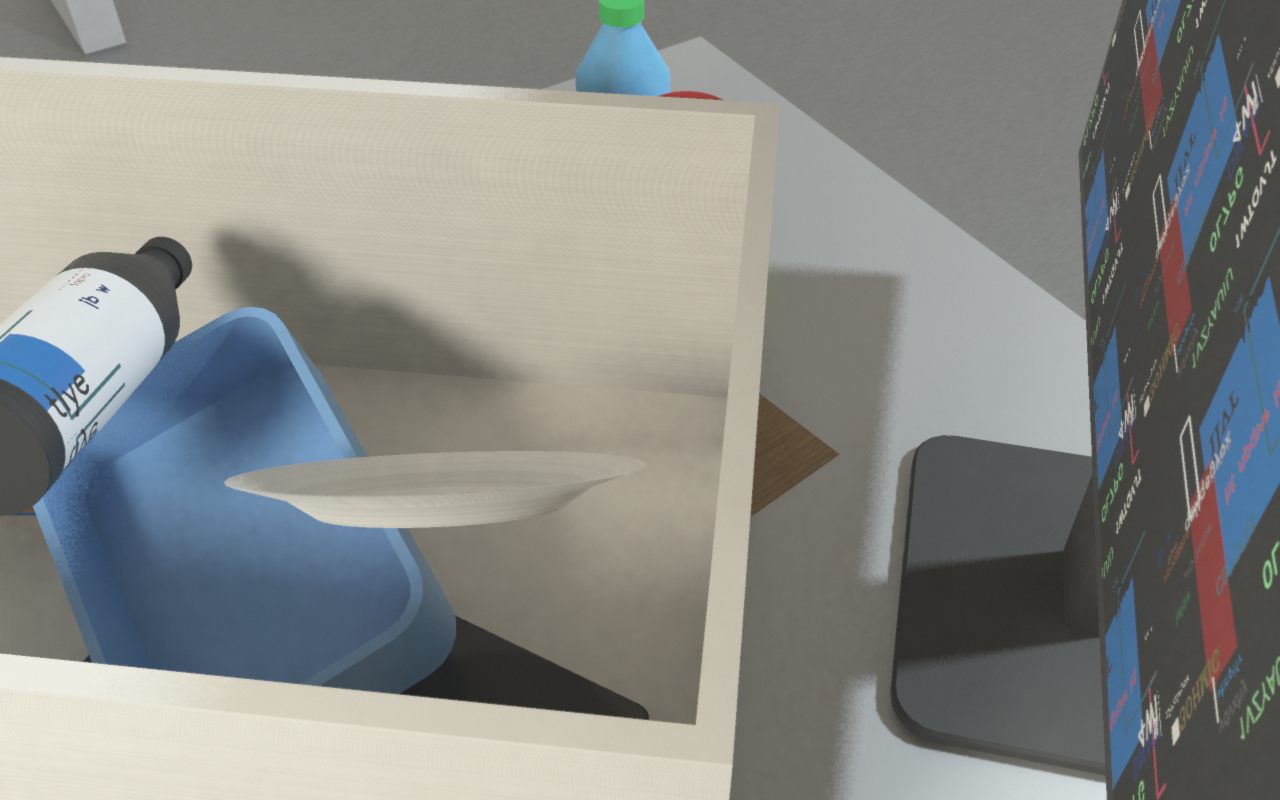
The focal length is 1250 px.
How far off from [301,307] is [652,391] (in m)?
0.24

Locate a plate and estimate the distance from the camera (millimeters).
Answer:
[436, 480], 626 millimeters

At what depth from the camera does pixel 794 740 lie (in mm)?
656

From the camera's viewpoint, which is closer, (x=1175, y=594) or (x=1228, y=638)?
(x=1228, y=638)

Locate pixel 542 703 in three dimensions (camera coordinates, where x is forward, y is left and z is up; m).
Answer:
(0.659, 0.051, -0.160)

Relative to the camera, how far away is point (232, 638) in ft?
2.19

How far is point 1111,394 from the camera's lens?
61.8cm

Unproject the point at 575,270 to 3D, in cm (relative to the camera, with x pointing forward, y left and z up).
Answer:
(77.0, 4.0, 8.0)

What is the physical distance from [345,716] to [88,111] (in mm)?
470

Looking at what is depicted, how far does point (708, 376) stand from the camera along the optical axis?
820 mm

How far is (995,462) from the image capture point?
78.0 centimetres

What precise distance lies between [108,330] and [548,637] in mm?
281

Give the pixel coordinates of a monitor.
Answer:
(1154, 457)

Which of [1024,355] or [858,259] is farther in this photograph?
[858,259]

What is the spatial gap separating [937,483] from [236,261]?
1.520 ft

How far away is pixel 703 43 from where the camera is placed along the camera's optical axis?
3.830 ft

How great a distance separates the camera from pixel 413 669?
0.63m

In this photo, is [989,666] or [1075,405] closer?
[989,666]

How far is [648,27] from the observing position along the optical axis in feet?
8.59
